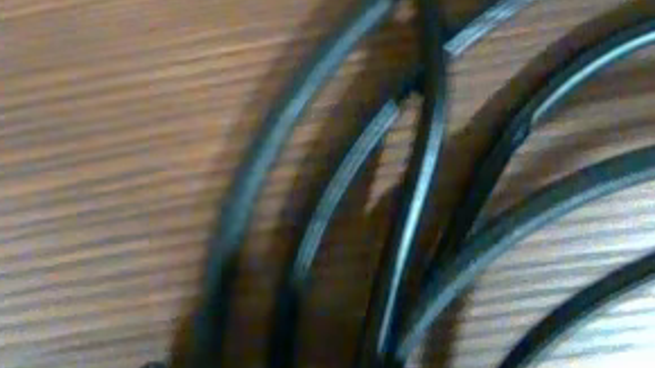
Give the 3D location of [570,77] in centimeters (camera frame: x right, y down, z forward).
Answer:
(3.0, -1.3, 9.2)

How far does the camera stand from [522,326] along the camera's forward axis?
3.96 inches

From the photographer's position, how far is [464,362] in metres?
0.10

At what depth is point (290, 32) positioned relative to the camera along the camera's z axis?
0.09 meters

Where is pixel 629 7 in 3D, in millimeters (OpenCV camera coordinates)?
(38, -23, 94)

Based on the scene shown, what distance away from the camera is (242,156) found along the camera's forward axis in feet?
0.31

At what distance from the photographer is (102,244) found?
9.5 centimetres

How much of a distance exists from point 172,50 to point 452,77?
3.6 centimetres

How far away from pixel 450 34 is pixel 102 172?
1.88 inches

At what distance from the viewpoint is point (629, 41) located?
92mm

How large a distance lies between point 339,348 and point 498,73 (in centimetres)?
4.2

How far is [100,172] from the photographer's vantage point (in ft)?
0.31

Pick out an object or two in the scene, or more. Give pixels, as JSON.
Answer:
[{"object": "cables", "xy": [432, 14]}]

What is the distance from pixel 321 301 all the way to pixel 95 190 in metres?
0.03

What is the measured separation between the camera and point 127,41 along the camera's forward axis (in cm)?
9.1
